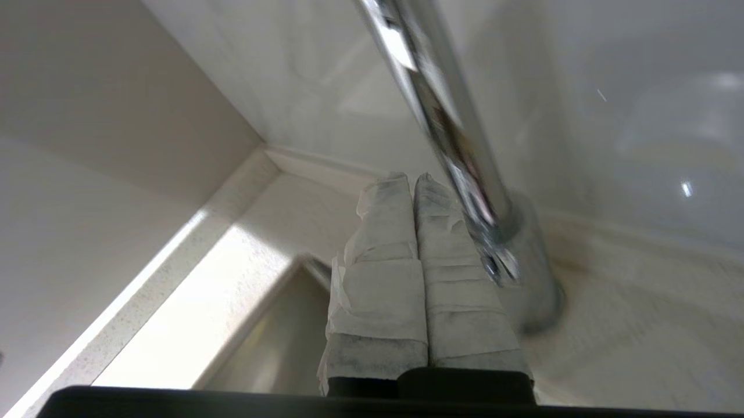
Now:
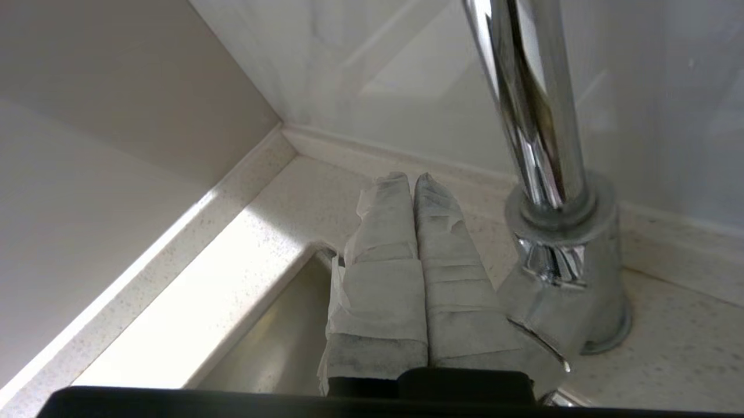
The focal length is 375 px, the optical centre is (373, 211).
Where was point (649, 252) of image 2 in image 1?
[577, 249]
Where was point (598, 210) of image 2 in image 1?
[520, 221]
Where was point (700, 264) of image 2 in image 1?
[613, 256]
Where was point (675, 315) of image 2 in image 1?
[597, 299]
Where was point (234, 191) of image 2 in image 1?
[223, 209]
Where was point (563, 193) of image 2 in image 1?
[491, 210]
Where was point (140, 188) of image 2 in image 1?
[134, 212]
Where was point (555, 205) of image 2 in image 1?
[487, 219]
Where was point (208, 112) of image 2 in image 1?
[195, 137]
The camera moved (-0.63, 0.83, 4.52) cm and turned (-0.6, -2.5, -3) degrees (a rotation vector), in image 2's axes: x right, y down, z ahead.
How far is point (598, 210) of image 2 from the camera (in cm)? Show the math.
Same point in image 1: (520, 221)
Lens distortion: small
With the camera's turn undone = (520, 221) rotated by (0.6, 2.5, 3) degrees = (539, 225)
Disparity in x = 539 - 598 = -59 px
Pixels from centre = 539 - 373 = 166 px
Depth = (focal length * move right - pixels from centre * move ahead) / disparity = (375 * (-0.63) - 166 * 4.52) / (-59) = (-236.25 - 750.32) / (-59) = -986.57 / (-59) = 16.7 cm
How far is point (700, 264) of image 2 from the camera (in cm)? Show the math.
Same point in image 1: (613, 256)
Lens distortion: small
With the camera's turn undone = (613, 256) rotated by (0.6, 2.5, 3) degrees = (634, 267)
Disparity in x = 634 - 700 = -66 px
Pixels from centre = 634 - 373 = 261 px
Depth = (focal length * move right - pixels from centre * move ahead) / disparity = (375 * (-0.63) - 261 * 4.52) / (-66) = (-236.25 - 1179.72) / (-66) = -1415.97 / (-66) = 21.5 cm
